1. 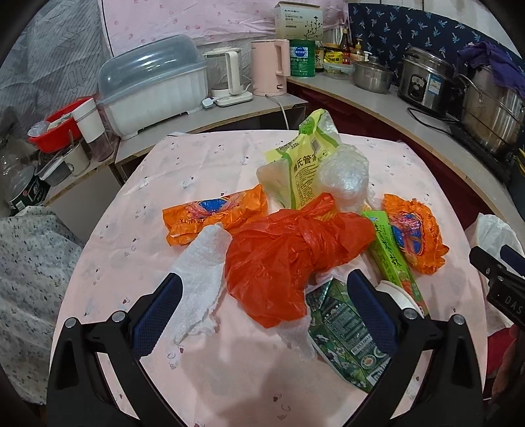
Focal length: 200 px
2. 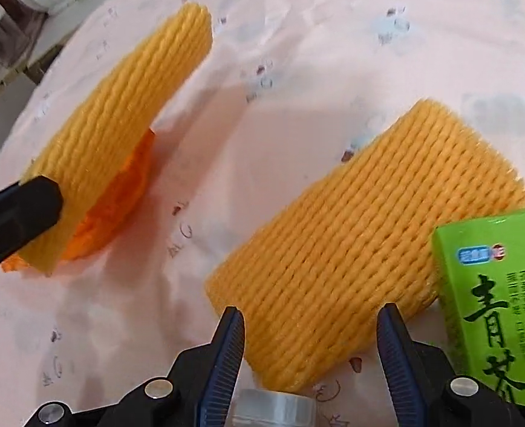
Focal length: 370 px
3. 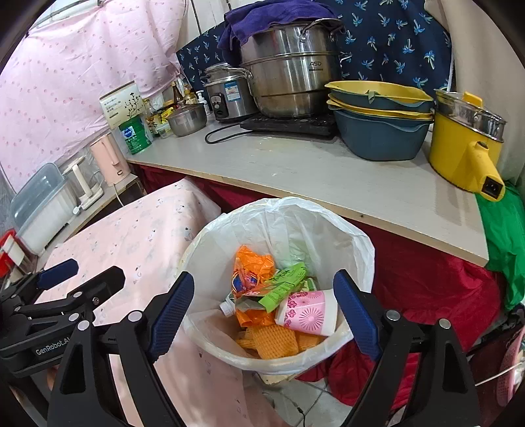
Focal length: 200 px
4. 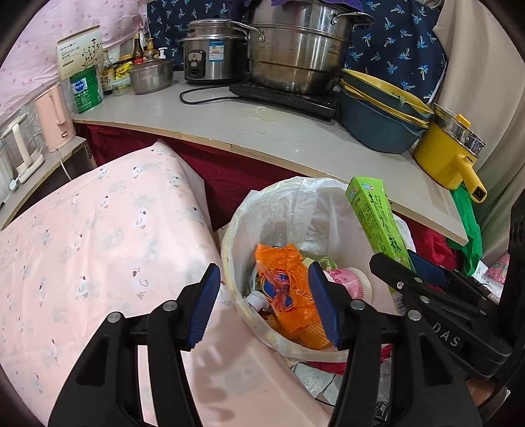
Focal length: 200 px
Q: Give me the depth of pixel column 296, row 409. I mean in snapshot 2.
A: Close to 10.6 cm.
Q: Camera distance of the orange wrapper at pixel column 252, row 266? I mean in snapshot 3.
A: About 35.8 cm from the camera.
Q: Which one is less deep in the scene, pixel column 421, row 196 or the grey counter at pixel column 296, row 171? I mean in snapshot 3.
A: Pixel column 421, row 196 is closest.
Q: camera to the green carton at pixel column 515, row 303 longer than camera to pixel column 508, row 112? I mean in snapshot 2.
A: No.
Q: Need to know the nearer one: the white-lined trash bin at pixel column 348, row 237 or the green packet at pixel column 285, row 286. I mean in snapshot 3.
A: Should be the white-lined trash bin.
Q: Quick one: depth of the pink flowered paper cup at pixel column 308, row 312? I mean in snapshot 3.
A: I'd estimate 25.9 cm.
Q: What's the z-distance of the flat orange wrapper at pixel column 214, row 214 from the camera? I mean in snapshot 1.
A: Maybe 26.4 cm.
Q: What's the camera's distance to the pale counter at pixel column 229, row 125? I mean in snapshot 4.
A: The pale counter at pixel column 229, row 125 sits about 37.0 cm away.
